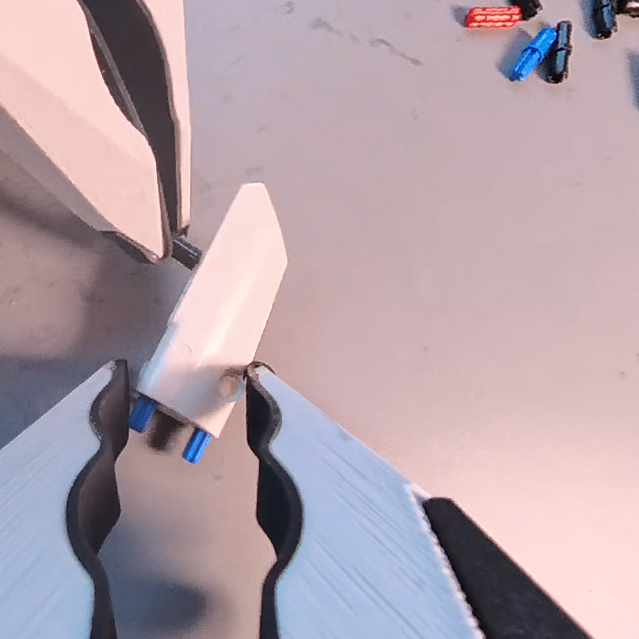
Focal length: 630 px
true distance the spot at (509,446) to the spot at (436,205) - 2.7 inches
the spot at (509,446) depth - 7.3 inches
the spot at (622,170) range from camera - 8.7 inches
